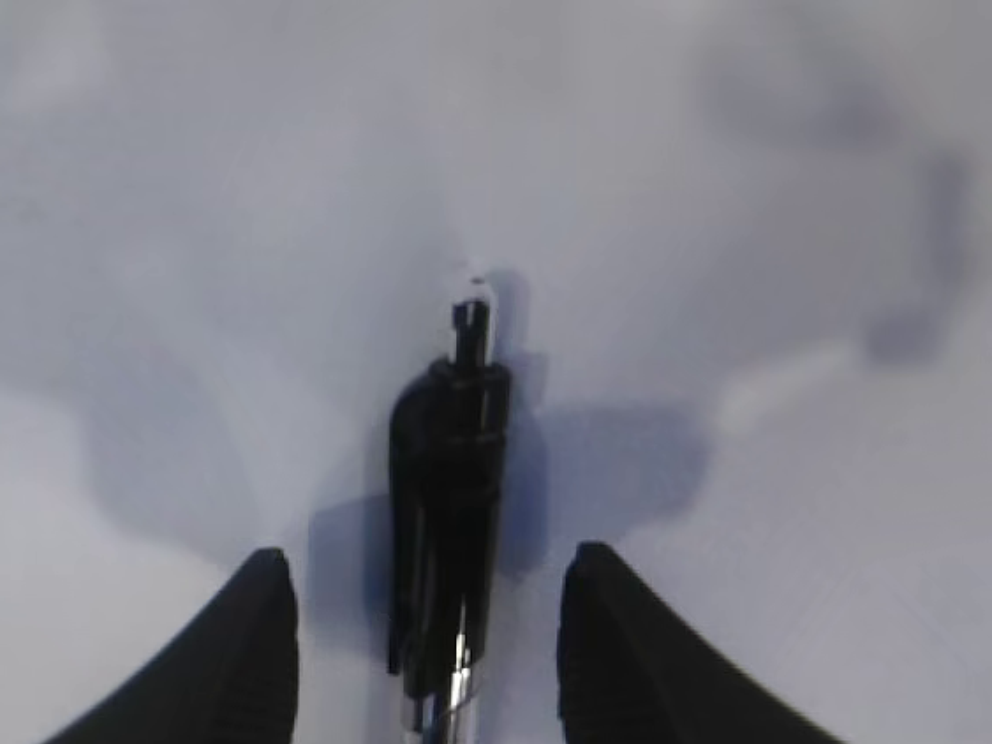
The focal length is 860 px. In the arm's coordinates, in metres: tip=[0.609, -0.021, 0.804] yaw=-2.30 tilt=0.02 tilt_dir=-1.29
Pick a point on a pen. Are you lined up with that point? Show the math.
Pen: at (446, 531)
Where the gripper would land: (423, 571)
Gap right in the picture ≈ 0.002 m
Gap up in the picture ≈ 0.006 m
Picture right, in the arm's axes = (cos(yaw), sin(yaw)) = (cos(-2.30), sin(-2.30)) = (-0.666, -0.746)
Picture up, in the arm's axes = (-sin(yaw), cos(yaw)) = (0.746, -0.666)
Move = gap right × picture right + gap up × picture up = 0.002 × (-0.666, -0.746) + 0.006 × (0.746, -0.666) = (0.003, -0.005) m
Target = tip + move = (0.609, -0.021) + (0.003, -0.005) = (0.612, -0.026) m
Distance to move = √(0.003² + (-0.005)²) = 0.006 m
Lined up (within 0.02 m)? 0.006 < 0.02, so yes
